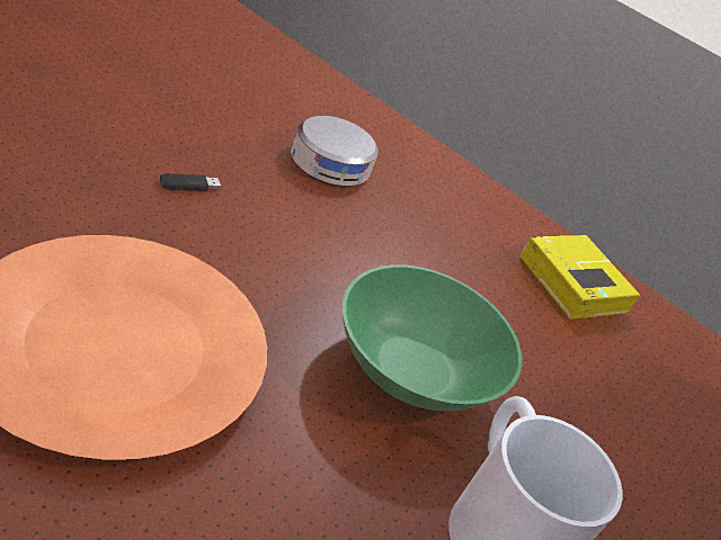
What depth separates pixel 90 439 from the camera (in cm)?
44.3

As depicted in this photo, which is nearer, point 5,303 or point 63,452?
point 63,452

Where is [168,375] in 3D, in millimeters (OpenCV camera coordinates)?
(-129, 71, 507)

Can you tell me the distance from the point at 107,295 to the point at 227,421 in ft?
0.461

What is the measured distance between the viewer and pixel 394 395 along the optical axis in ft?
1.740

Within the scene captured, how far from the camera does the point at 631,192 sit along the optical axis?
2.653m

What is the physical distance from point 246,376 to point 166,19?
579 mm

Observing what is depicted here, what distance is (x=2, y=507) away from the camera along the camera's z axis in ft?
1.343

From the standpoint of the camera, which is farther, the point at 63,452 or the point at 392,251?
the point at 392,251

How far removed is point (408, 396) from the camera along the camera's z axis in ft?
1.697

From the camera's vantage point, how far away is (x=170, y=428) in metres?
0.467

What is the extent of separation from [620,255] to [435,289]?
5.956ft

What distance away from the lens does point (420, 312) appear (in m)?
0.623

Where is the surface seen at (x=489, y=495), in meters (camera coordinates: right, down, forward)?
(0.076, 0.133, 0.446)

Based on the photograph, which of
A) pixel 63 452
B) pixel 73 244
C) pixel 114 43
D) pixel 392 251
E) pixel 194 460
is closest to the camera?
pixel 63 452

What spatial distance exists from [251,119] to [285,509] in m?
0.465

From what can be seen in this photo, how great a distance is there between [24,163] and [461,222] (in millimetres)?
414

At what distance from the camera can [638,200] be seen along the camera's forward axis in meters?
2.621

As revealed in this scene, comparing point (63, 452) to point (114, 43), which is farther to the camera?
point (114, 43)

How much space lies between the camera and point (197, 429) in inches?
18.51

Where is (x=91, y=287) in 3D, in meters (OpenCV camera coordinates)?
(-0.194, 0.013, 0.546)

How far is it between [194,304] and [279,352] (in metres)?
0.073

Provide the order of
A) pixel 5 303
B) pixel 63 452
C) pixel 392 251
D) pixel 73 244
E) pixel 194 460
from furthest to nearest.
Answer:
pixel 392 251 → pixel 73 244 → pixel 5 303 → pixel 194 460 → pixel 63 452
